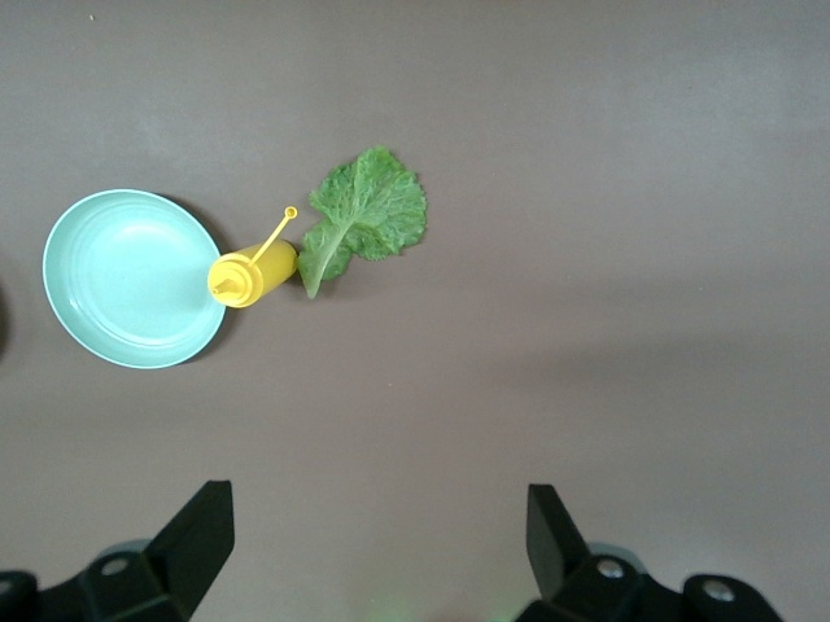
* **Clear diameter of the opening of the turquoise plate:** 7.4 inches
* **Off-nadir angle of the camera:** 14 deg
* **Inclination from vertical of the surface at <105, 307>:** 85 deg
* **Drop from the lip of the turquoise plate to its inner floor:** 0.8 inches
